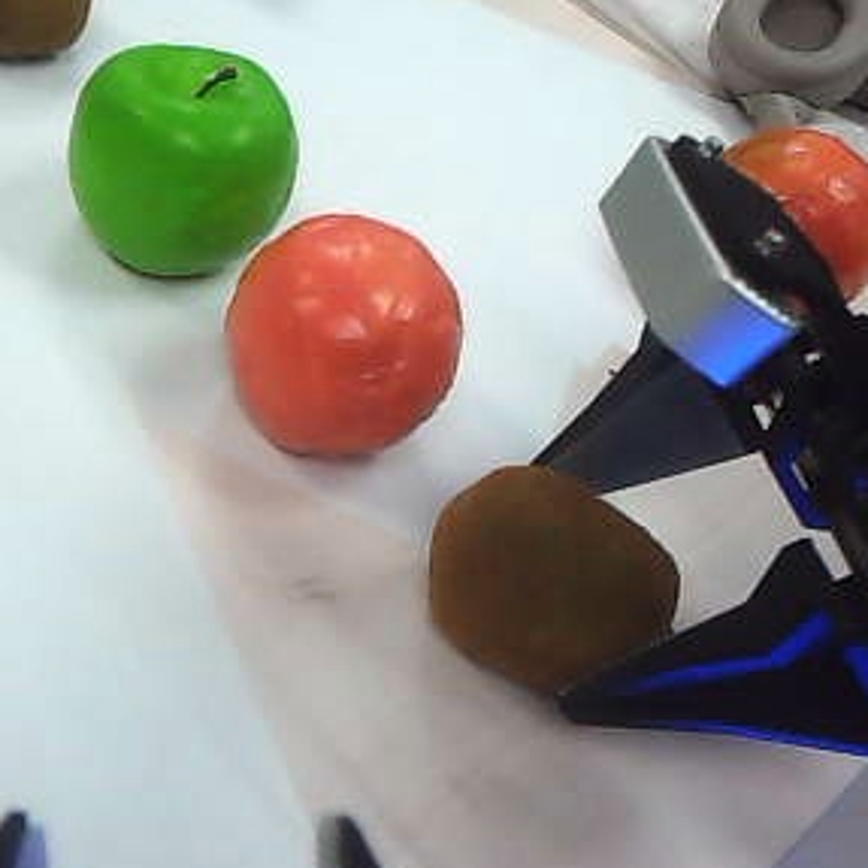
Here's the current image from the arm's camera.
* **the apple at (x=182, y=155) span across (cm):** 8
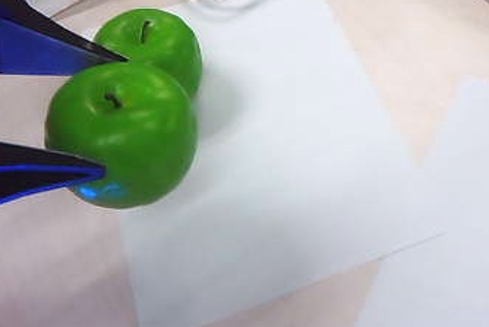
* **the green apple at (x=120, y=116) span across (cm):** 6
